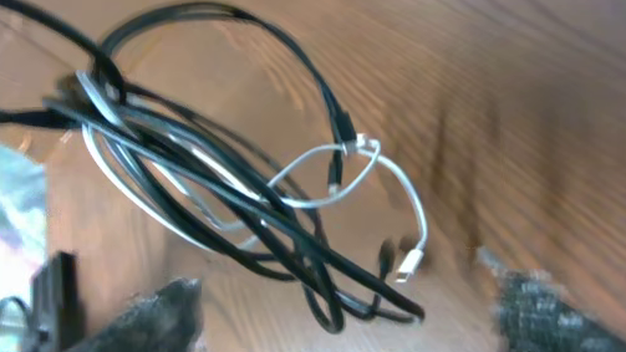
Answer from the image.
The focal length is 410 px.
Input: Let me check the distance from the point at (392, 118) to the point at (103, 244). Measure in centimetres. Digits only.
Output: 44.3
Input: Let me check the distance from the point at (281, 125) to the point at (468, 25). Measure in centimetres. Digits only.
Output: 23.1
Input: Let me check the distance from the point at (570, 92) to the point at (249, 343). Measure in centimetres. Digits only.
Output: 34.1
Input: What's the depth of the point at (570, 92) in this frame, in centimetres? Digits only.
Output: 30.2
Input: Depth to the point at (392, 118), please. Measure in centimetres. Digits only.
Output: 39.1
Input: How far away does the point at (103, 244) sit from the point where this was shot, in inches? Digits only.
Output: 22.9
